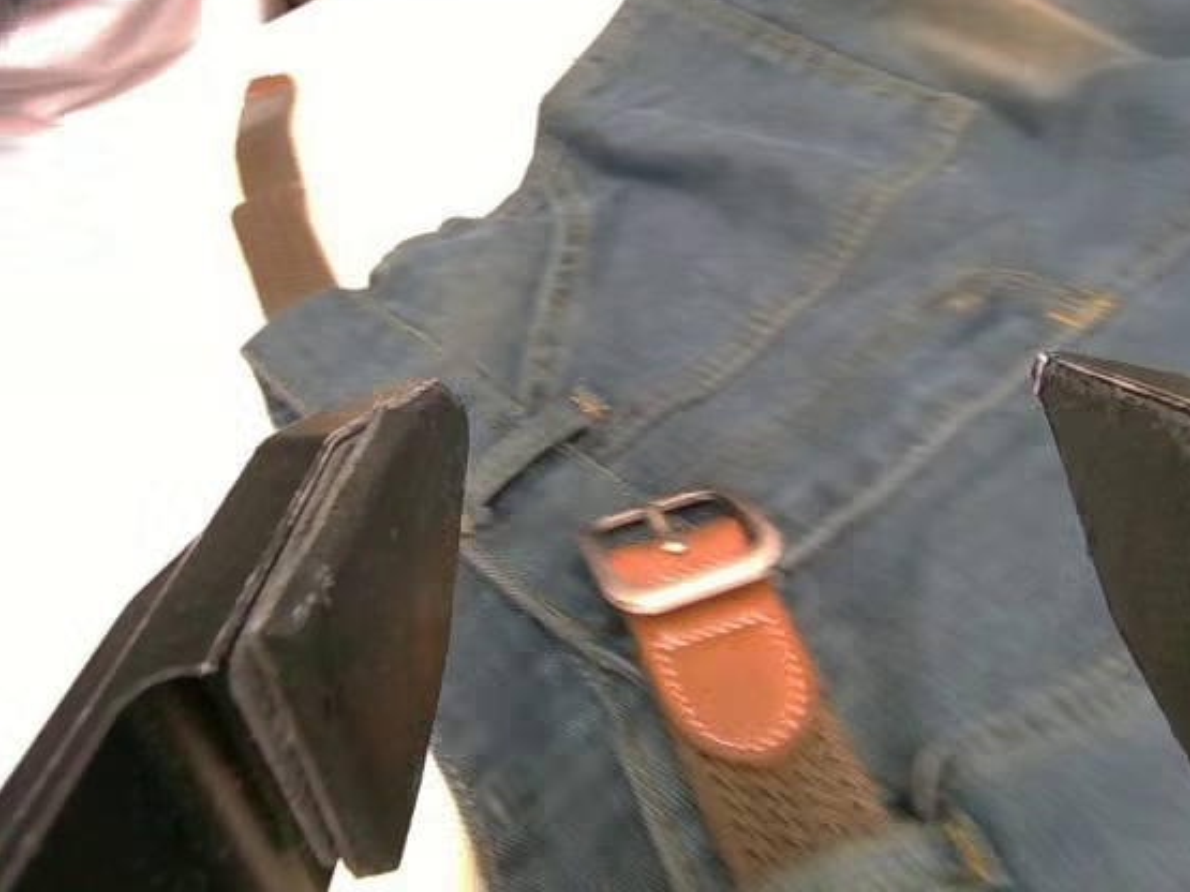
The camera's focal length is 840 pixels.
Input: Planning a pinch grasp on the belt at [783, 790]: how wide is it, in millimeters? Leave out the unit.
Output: 32
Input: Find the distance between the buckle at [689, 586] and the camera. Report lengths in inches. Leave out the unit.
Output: 7.3
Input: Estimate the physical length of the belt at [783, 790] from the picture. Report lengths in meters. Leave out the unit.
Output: 0.086
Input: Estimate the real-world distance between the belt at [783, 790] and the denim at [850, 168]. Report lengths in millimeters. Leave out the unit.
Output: 217
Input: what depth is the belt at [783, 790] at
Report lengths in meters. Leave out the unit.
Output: 0.162
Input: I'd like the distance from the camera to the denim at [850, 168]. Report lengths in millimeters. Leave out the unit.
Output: 308
